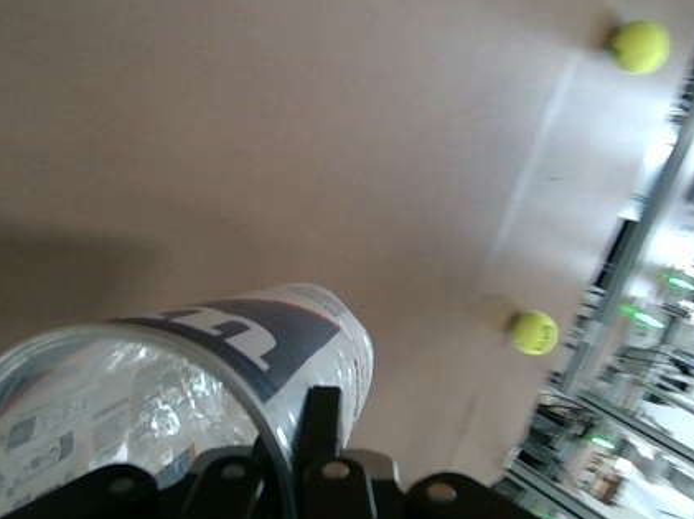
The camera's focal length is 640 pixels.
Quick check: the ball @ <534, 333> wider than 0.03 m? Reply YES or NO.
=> YES
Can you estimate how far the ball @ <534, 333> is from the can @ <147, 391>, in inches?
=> about 34.9 in
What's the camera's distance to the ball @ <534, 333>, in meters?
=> about 1.012 m
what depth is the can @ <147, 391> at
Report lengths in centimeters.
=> about 21.9 cm
